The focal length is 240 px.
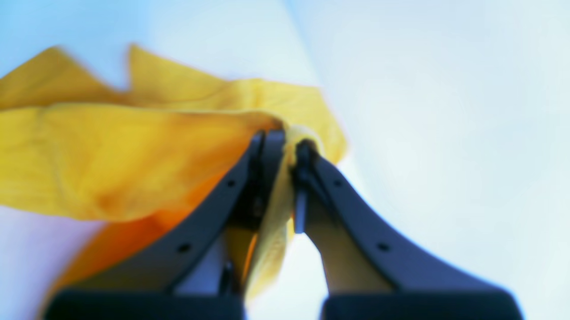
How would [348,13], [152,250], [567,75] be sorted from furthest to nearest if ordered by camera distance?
[348,13] > [567,75] > [152,250]

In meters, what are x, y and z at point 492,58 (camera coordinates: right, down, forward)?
(0.324, -0.160, 0.379)

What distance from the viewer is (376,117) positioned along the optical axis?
52.4 cm

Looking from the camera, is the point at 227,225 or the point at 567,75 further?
the point at 567,75

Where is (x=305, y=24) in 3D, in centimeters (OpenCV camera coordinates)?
(4.2, -29.3, 52.2)

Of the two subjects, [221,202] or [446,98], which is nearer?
[221,202]

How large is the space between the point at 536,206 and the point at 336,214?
548mm

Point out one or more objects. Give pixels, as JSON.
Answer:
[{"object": "T-shirt", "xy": [134, 155]}]

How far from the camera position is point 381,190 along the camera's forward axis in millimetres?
559

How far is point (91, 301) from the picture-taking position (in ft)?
0.12

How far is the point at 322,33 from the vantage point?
0.51 metres

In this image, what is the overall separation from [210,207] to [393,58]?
1.622ft

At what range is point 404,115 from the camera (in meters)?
0.49

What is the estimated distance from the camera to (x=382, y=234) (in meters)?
0.06

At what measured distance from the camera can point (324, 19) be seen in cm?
50.0

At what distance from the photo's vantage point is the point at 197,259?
0.06 metres

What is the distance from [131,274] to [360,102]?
539mm

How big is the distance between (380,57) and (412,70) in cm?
6.6
